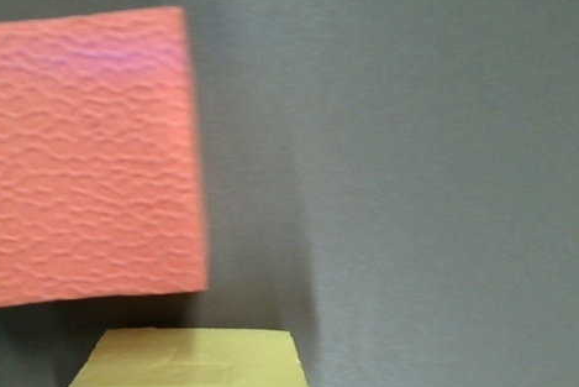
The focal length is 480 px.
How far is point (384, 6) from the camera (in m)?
0.16
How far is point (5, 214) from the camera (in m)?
0.10
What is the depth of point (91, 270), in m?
0.10
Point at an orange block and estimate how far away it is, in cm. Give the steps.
Location: (54, 125)
Edge pixels: (40, 20), (63, 298)
Apparent size = sqrt((63 - 40)**2 + (298 - 20)**2) = 279 px
Physical size ~ 5.8 cm
Distance = focal length * physical size / apparent size = 480 * 5.8 / 279 = 10.0 cm
